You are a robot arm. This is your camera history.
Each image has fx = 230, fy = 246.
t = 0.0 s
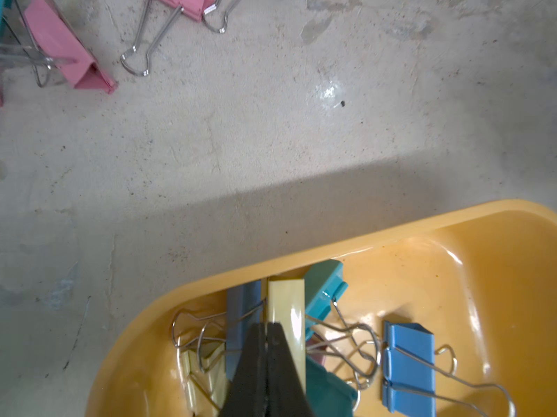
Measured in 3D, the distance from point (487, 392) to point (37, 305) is 305 mm.
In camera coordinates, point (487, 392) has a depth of 178 mm.
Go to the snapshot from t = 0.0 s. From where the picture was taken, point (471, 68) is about 208 mm away.
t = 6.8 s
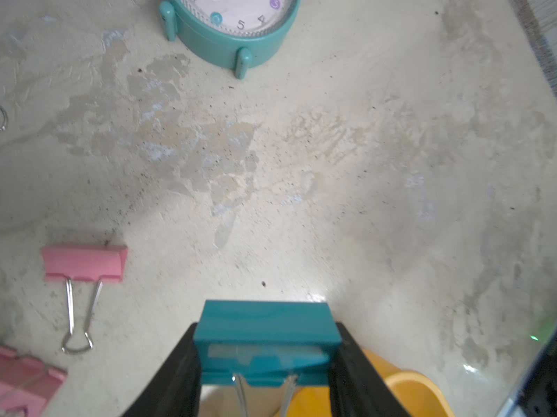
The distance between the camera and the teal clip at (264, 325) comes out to 80 mm.
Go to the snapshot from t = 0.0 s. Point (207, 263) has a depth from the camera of 154 mm.
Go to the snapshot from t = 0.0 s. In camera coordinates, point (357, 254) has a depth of 171 mm.
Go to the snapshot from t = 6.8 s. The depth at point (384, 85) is 277 mm.
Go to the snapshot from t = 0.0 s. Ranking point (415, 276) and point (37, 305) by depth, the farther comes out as point (415, 276).
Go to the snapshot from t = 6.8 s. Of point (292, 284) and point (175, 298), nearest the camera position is point (175, 298).
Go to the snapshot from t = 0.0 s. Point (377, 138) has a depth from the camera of 185 mm.
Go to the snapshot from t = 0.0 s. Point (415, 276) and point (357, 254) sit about 47 mm from each other.
